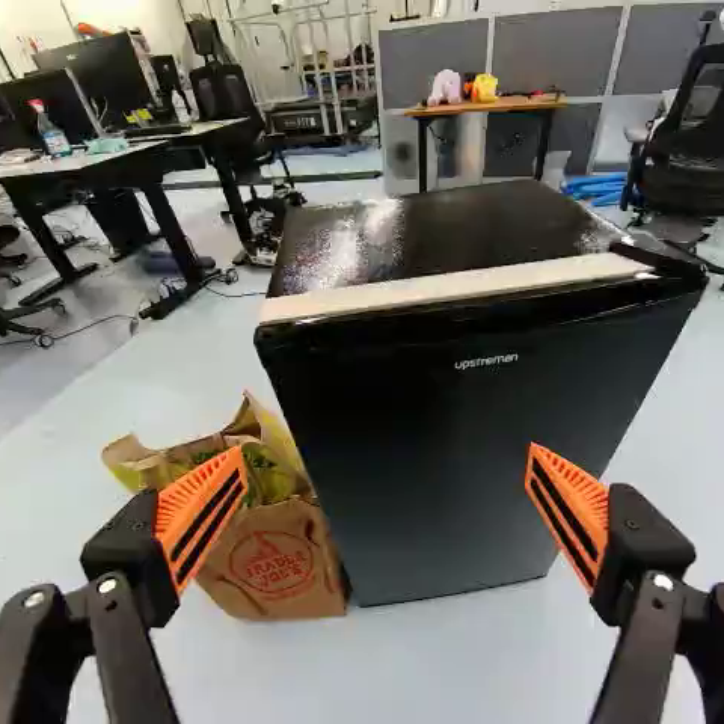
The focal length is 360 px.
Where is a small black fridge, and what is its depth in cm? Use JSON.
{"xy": [444, 331], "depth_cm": 36.0}
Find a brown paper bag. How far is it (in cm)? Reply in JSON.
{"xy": [272, 569], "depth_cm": 78.6}
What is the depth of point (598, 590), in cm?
12.0
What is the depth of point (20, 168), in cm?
145.3
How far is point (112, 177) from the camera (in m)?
1.466
